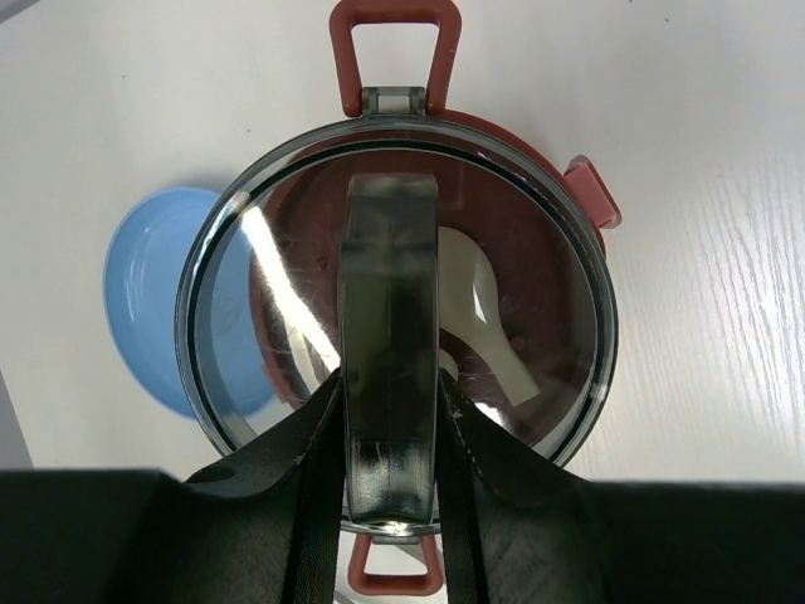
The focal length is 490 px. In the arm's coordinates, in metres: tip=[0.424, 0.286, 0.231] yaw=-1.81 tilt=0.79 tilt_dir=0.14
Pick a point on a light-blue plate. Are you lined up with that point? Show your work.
Light-blue plate: pixel (152, 242)
Going straight down, the gripper lands at: (499, 293)
Error right in the image ≈ -0.298 m
Error up in the image ≈ 0.030 m
Image right, in the arm's axes = (cos(yaw), sin(yaw)) = (cos(-1.81), sin(-1.81)) = (-0.237, -0.972)
Image up, in the arm's axes = (-sin(yaw), cos(yaw)) = (0.972, -0.237)
Move = error right × image right + error up × image up = -0.298 × (-0.237, -0.972) + 0.030 × (0.972, -0.237) = (0.100, 0.283) m
Target = tip + move = (0.424, 0.286) + (0.100, 0.283) = (0.524, 0.569) m
Length of the move = √(0.100² + 0.283²) = 0.300 m
Lined up (within 0.02 m)? 0.300 ≥ 0.02, so no
